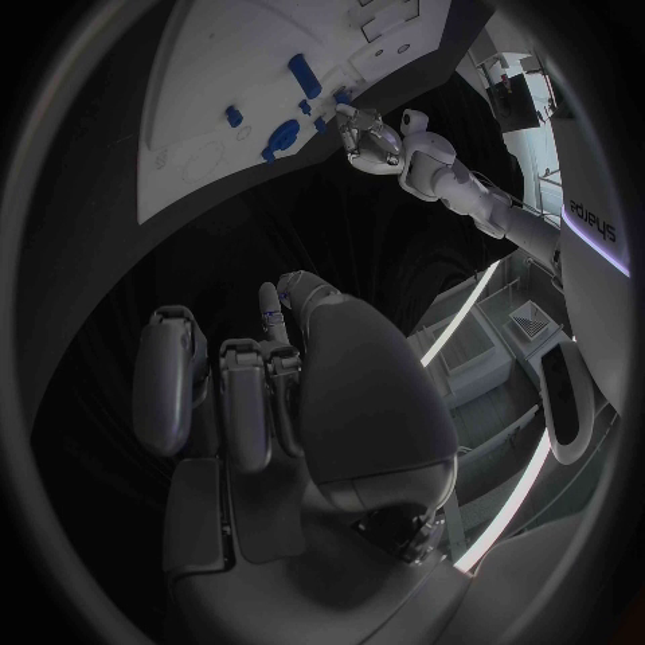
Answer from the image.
Using depth, how far is the spot at pixel (417,239) from the spot at pixel (387,229)? Measure in cm. 24.6
How far away from the viewer does the spot at pixel (163,217) sit? Measure in cm. 21.1
How far into the scene is the spot at pixel (397,231), counting from the camera? Measure in cm. 98.2
Quick one: depth of the spot at pixel (417,239)? Measure in cm. 103.0
depth from camera for the spot at pixel (465,352)
Measure in cm. 183.0
From this vantage point, how far off is the spot at pixel (387,229)? Measure in cm. 96.4
Give me the depth of the spot at pixel (445,284). Measure in cm. 124.5
Let me know whether the spot at pixel (191,212) is farther from the camera than 10 cm. Write 1 for yes and 0 for no. 1
